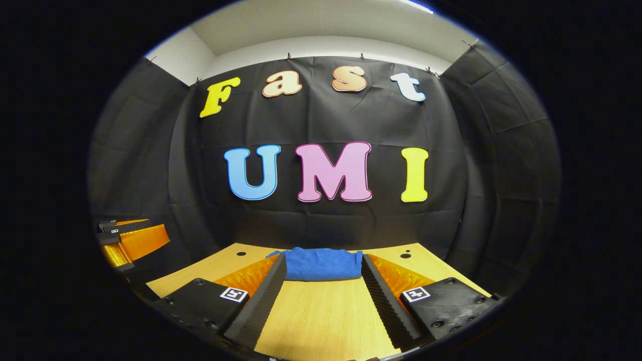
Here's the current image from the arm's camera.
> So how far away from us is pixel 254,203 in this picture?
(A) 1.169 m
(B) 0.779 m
B
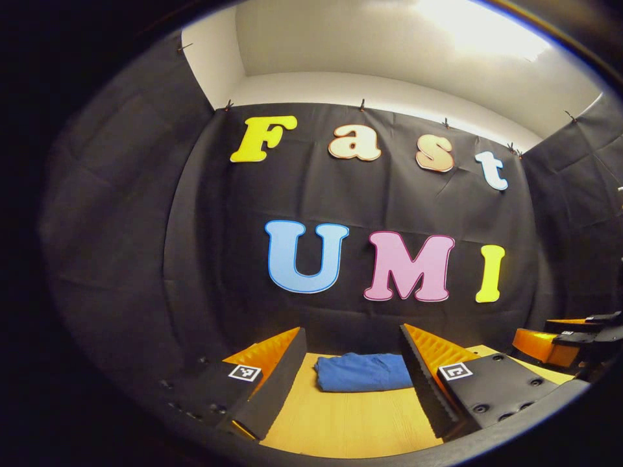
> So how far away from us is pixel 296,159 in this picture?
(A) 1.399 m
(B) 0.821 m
B
